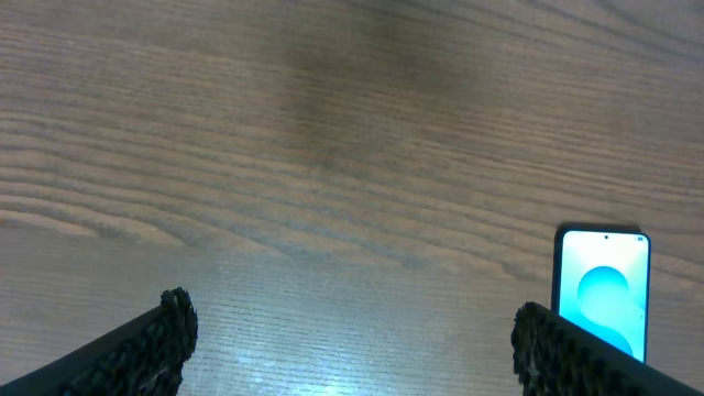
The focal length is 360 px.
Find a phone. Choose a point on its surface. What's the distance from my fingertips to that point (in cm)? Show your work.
Where the fingertips would meet: pixel (351, 324), depth ≈ 9.5 cm
Phone: pixel (602, 252), depth ≈ 27.6 cm
Forward = object depth − fingertip depth = 27.6 − 9.5 = 18.1 cm
Right of the fingertips ≈ 19.4 cm
Down from the fingertips ≈ 0.9 cm
Straight-line distance = √(forward² + right² + down²) = √(18.1² + 19.4² + 0.9²) = 26.5 cm
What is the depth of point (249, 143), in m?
0.265
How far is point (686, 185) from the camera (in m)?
0.294
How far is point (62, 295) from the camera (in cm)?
25.2
